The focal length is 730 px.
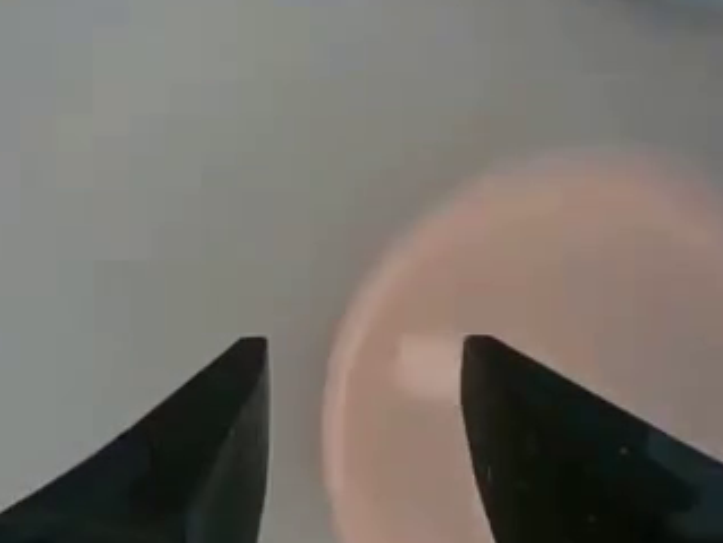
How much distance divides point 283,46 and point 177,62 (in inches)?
1.61

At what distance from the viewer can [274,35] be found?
273 millimetres

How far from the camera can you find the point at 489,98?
306 millimetres

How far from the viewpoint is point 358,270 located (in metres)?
0.290

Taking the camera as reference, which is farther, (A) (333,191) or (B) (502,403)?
(A) (333,191)

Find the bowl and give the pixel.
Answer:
[559, 369]

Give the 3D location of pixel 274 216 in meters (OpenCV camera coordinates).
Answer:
(-0.033, -0.021, 0.277)

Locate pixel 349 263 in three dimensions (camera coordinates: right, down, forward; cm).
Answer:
(-0.5, -0.3, 28.9)

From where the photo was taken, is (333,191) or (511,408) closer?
(511,408)

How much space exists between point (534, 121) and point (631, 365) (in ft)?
0.377

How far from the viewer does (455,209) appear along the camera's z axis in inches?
11.92

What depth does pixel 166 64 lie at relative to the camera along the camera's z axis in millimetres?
261

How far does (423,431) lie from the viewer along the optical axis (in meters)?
0.301

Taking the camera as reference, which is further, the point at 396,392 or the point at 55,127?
the point at 396,392

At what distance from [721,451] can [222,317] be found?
24.0 cm

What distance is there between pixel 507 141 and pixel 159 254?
0.492 feet

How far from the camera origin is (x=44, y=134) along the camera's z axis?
249mm

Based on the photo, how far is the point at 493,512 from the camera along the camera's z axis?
0.097 m
